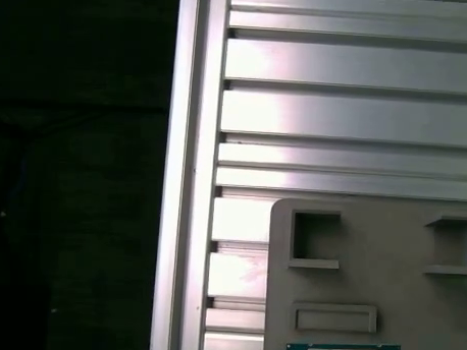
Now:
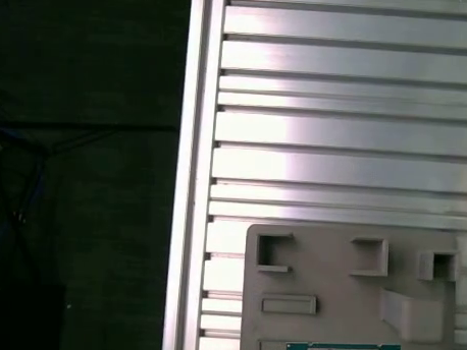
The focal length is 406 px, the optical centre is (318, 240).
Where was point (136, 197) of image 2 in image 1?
[129, 188]
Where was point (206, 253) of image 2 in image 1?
[212, 242]
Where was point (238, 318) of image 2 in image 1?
[258, 338]
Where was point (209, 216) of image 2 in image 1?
[216, 187]
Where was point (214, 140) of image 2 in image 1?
[223, 82]
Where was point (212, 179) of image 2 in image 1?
[221, 135]
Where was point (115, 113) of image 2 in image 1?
[107, 94]
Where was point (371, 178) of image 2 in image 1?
[451, 134]
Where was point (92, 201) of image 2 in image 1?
[80, 193]
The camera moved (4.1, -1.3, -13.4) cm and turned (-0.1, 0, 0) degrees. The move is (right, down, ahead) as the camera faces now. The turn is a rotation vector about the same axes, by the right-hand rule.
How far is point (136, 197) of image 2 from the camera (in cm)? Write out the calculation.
Match in image 1: (129, 188)
Lens distortion: small
With the camera's turn undone = (129, 188) rotated by (0.1, 0, 0) degrees = (129, 187)
Disparity in y = 187 − 197 = -10 px
Pixels from centre = 187 − 240 = -53 px
Depth = (focal length × move down − pixels from centre × move ahead) / disparity = (406 × (-1.3) − (-53) × (-13.4)) / (-10) = (-527.8 − 710.2) / (-10) = -1238 / (-10) = 123.8 cm
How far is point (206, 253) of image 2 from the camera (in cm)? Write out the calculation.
Match in image 1: (212, 242)
Lens distortion: small
With the camera's turn undone = (212, 242) rotated by (0.1, 0, 0) degrees = (212, 241)
Disparity in y = 241 − 253 = -12 px
Pixels from centre = 241 − 240 = 1 px
Depth = (focal length × move down − pixels from centre × move ahead) / disparity = (406 × (-1.3) − 1 × (-13.4)) / (-12) = (-527.8 − (-13.4)) / (-12) = -514.4 / (-12) = 42.9 cm
